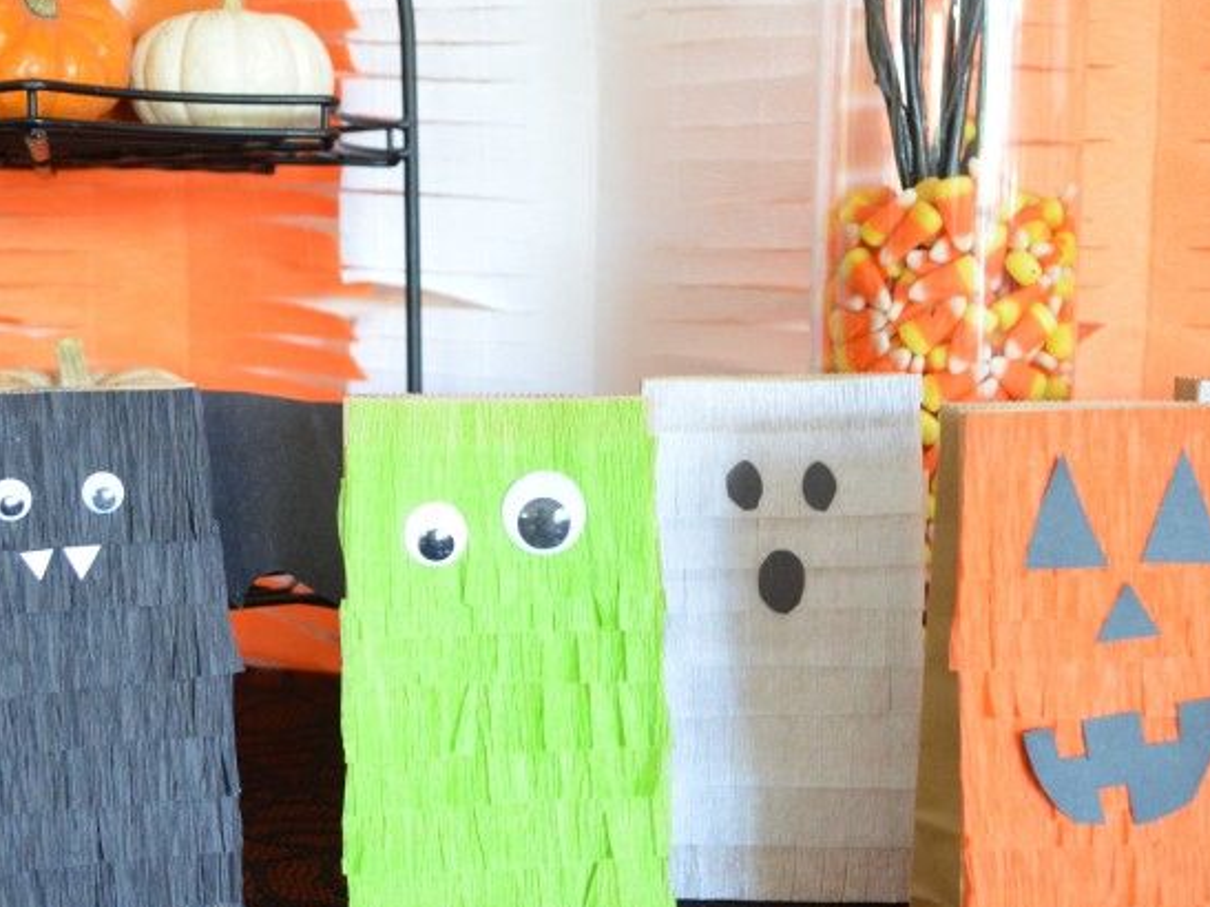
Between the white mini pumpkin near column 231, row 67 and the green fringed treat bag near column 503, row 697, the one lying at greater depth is the white mini pumpkin.
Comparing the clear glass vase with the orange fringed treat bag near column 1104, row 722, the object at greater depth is the clear glass vase.
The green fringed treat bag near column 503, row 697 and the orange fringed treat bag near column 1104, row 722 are 20.6 cm apart.
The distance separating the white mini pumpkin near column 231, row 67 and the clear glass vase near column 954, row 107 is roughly 32.3 cm.
